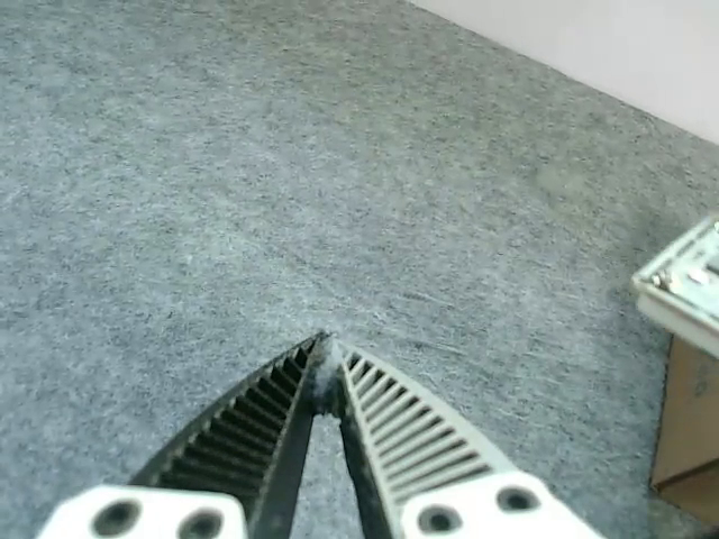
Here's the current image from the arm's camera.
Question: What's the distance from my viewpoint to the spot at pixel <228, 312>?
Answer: 0.216 m

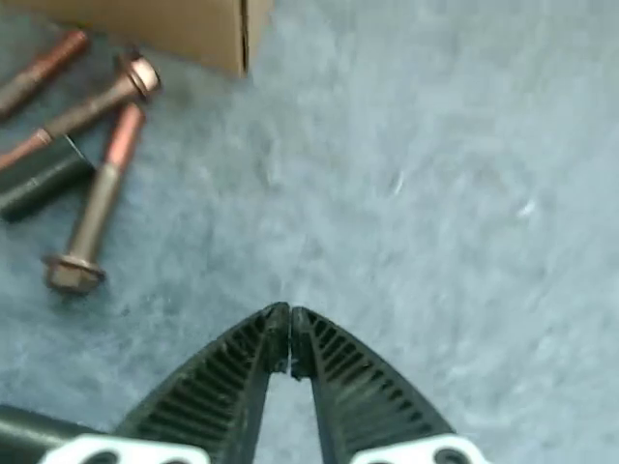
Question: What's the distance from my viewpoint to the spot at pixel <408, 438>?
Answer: 0.079 m

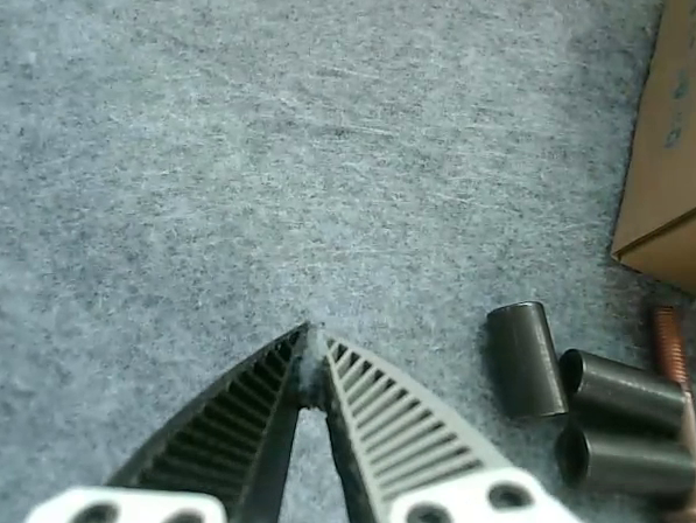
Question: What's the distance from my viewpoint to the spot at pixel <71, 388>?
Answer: 0.149 m

